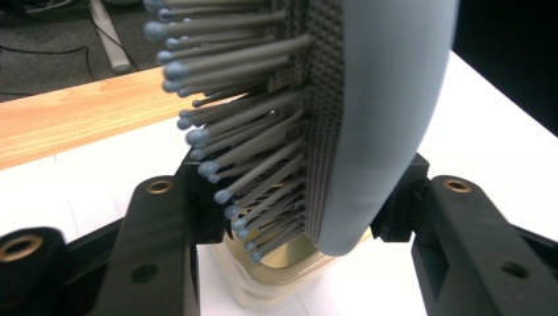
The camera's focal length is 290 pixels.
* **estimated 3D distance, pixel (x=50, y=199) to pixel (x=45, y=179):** 0.8 inches
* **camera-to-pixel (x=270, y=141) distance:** 2.7 inches
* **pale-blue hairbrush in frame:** Y
